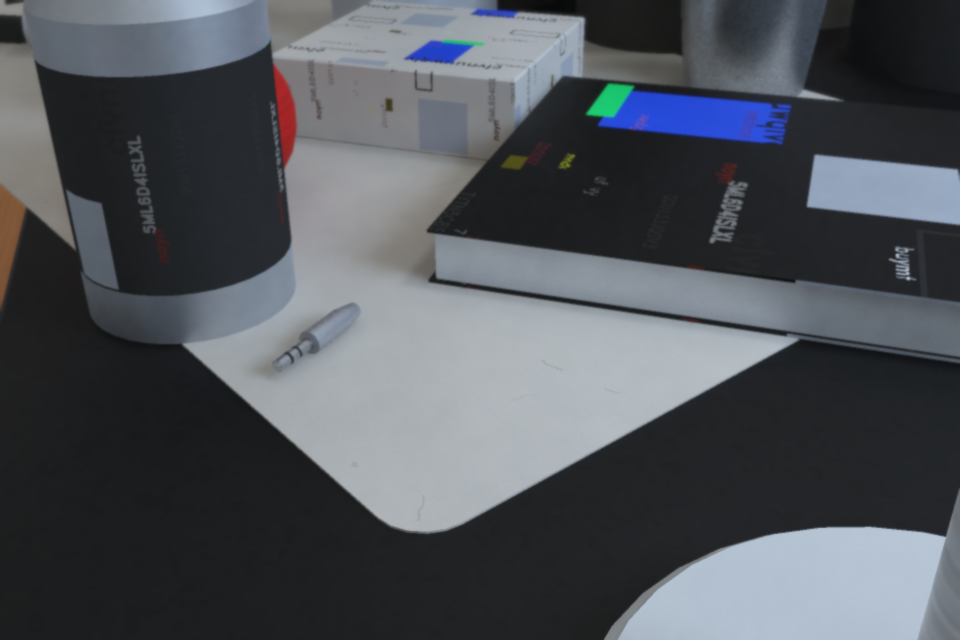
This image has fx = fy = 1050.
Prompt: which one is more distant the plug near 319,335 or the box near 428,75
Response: the box

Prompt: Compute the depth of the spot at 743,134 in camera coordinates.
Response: 378 millimetres

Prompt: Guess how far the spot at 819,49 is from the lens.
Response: 540 millimetres

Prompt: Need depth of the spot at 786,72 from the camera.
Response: 458 millimetres

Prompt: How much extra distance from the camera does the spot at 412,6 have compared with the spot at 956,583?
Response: 353 millimetres

